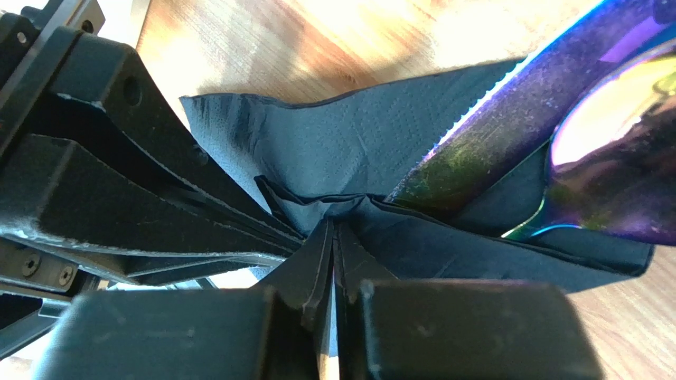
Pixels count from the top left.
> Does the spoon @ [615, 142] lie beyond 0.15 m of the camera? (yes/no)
no
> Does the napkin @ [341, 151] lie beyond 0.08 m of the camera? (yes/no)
yes
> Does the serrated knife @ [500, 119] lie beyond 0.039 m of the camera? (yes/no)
yes
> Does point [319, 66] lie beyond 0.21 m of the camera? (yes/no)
no
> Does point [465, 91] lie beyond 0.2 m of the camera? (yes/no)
no
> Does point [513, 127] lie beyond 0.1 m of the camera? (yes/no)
no
